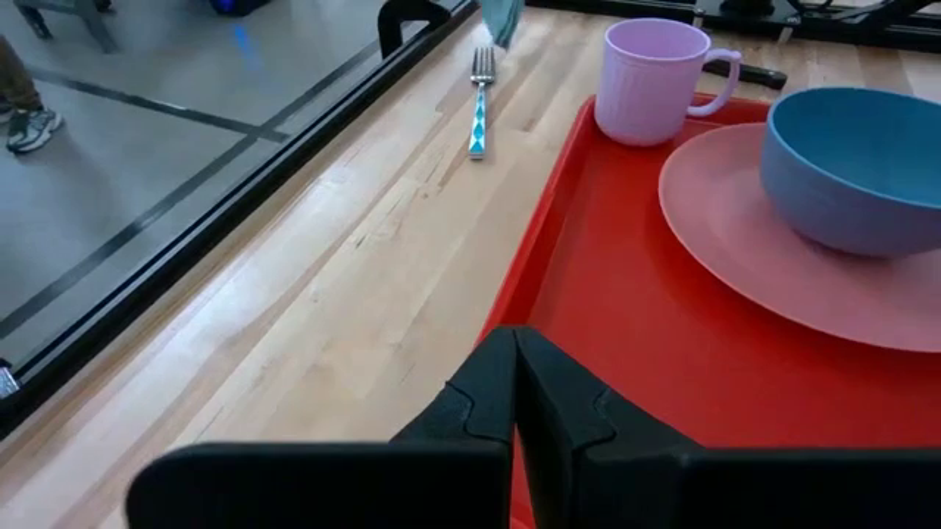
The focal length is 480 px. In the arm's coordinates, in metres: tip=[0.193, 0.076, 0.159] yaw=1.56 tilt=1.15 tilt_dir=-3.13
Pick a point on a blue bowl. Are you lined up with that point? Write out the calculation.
Blue bowl: pixel (860, 163)
Where the gripper would land if lowered vertically: below the picture
Offset right in the picture ≈ 0.313 m
Offset up in the picture ≈ 0.287 m
Picture right, in the arm's axes = (cos(yaw), sin(yaw)) = (cos(1.56), sin(1.56)) = (0.011, 1.000)
Picture up, in the arm's axes = (-sin(yaw), cos(yaw)) = (-1.000, 0.011)
Move = offset right × picture right + offset up × picture up = 0.313 × (0.011, 1.000) + 0.287 × (-1.000, 0.011) = (-0.284, 0.316) m
New position = tip + move = (0.193, 0.076) + (-0.284, 0.316) = (-0.091, 0.392) m
Distance to move = √((-0.284)² + 0.316²) = 0.425 m
Lined up (within 0.02 m)? 0.425 ≥ 0.02, so no
